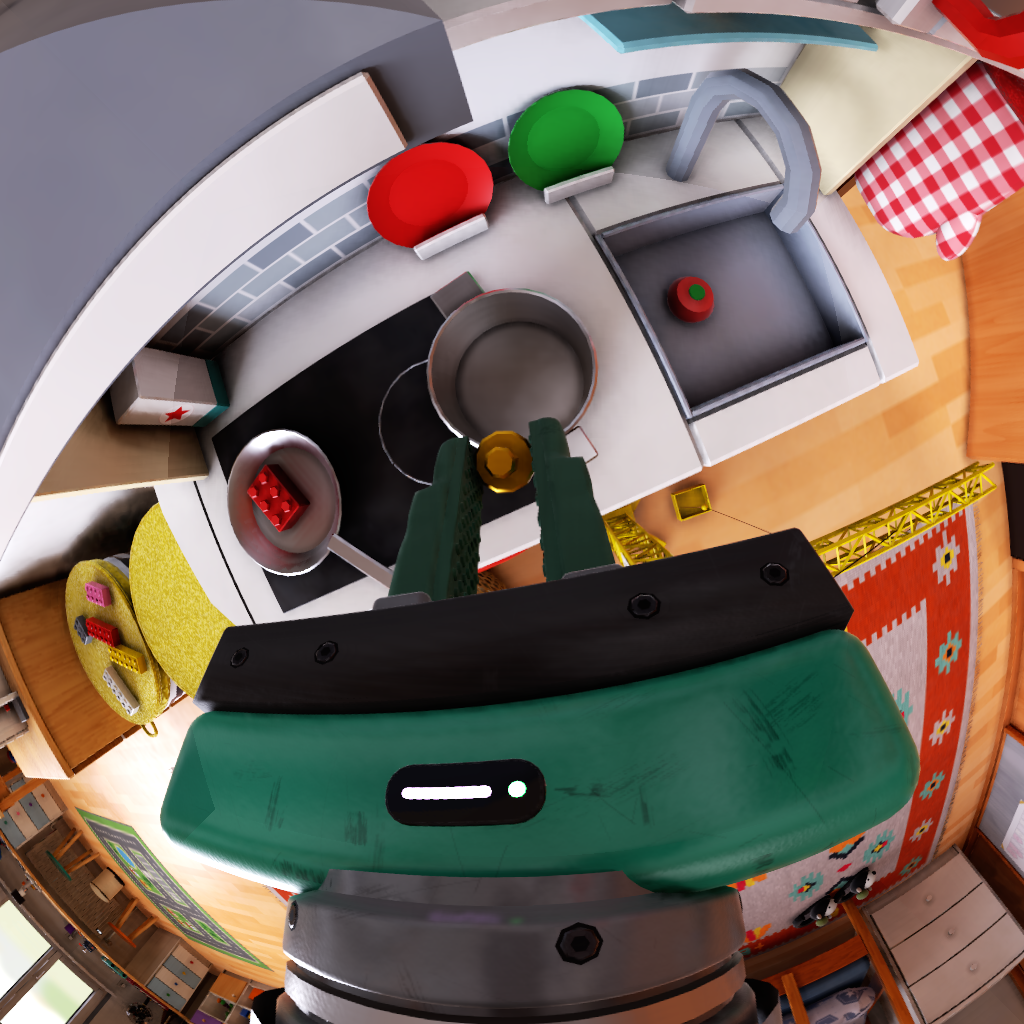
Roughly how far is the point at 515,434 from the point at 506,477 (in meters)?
0.014

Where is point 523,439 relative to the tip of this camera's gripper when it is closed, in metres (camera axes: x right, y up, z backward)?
(0.006, 0.003, 0.009)

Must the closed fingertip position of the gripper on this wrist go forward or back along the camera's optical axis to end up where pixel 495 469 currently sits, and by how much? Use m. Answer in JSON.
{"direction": "back", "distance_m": 0.019}

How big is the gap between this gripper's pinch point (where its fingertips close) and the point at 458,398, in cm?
17.8

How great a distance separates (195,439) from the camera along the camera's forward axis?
34.3 centimetres

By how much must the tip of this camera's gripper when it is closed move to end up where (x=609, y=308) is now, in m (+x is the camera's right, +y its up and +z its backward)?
(0.075, 0.131, -0.147)

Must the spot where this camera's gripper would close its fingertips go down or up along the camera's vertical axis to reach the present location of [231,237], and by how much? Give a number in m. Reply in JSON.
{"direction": "up", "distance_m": 0.018}

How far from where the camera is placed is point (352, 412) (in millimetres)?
326

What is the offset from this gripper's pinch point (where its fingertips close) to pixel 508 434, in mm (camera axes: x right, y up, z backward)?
(1, 5, 9)

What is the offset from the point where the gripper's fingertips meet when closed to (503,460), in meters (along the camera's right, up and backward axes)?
(0.000, -0.005, 0.019)

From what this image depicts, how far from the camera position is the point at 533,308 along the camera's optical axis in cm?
27.0

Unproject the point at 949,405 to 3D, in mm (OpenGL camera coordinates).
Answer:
(1175, 286, -735)

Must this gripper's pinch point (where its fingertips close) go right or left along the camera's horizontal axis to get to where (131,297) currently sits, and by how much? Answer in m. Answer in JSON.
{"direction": "left", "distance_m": 0.052}

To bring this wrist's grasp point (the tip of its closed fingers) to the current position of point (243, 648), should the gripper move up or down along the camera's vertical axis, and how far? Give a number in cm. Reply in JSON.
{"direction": "down", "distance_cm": 4.6}

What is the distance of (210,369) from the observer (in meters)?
0.321

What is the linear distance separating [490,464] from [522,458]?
0.015 m

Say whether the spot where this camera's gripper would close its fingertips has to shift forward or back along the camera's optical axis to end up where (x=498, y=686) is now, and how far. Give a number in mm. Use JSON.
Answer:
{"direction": "back", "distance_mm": 97}

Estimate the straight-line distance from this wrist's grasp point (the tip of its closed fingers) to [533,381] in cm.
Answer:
17.3

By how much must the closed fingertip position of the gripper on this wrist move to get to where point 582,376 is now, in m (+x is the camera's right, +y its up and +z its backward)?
(0.053, 0.077, -0.151)
